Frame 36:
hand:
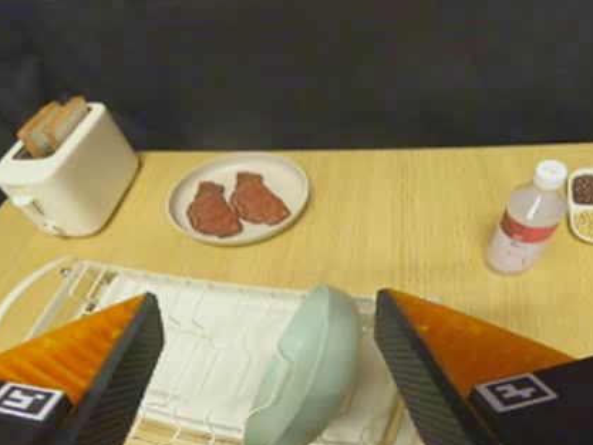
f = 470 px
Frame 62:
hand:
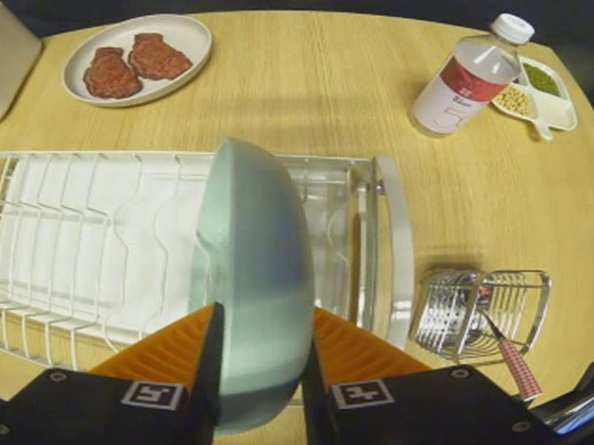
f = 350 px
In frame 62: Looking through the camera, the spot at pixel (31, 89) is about 35 cm away.
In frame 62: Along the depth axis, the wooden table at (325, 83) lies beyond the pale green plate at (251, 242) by 26 cm.
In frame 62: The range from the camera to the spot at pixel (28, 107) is 34 cm.
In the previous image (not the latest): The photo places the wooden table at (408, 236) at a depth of 57 cm.
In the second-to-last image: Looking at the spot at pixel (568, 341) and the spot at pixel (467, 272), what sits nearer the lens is the spot at pixel (568, 341).
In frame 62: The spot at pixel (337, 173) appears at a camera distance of 33 cm.
